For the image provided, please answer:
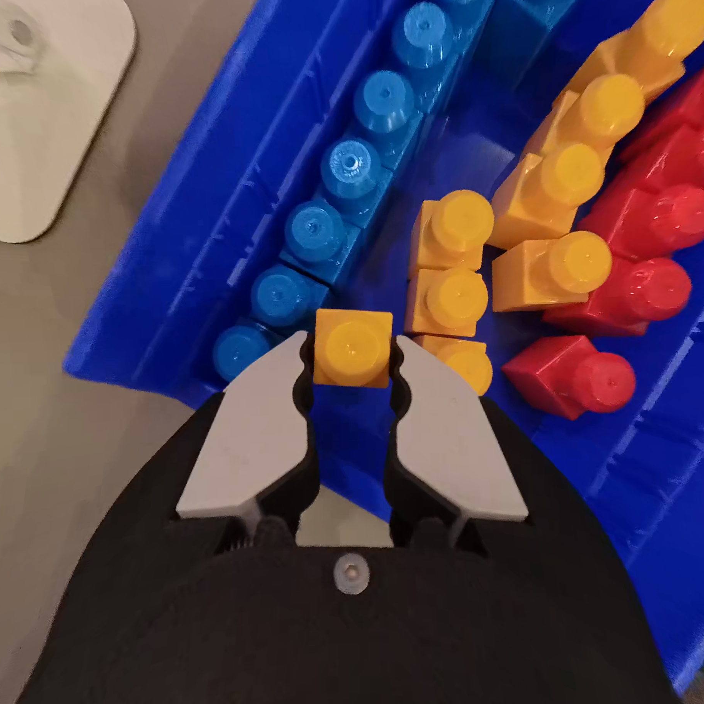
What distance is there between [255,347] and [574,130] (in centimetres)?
17.4

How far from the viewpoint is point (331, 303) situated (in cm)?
18.0

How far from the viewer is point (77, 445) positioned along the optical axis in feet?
0.67

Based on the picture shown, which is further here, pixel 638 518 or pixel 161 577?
pixel 638 518

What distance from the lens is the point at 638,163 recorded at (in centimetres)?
16.7

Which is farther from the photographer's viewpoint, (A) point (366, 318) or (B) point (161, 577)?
(A) point (366, 318)

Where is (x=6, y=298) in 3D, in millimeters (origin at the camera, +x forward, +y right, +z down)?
(201, -224, -34)

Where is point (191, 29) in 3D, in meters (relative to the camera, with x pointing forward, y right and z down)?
(0.194, -0.099, -0.199)

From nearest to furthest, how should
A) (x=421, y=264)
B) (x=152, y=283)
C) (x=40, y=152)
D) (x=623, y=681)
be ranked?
(x=623, y=681) → (x=152, y=283) → (x=421, y=264) → (x=40, y=152)

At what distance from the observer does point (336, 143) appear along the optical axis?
0.444ft

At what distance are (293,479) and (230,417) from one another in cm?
2.7

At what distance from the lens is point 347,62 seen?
13.8 cm

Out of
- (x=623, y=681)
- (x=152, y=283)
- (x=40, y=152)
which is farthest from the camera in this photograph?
(x=40, y=152)

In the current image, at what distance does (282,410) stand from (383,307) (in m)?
0.12

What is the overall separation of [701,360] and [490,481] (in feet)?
0.45

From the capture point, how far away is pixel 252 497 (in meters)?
0.06

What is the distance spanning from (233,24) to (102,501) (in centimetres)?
31.5

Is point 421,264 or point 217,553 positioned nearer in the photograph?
point 217,553

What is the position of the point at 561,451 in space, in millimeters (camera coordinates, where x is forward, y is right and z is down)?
(167, 113, 54)

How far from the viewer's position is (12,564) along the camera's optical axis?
20.6 cm

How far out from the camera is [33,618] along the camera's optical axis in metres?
0.21

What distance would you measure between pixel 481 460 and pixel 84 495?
0.837 feet

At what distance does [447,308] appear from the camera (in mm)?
137
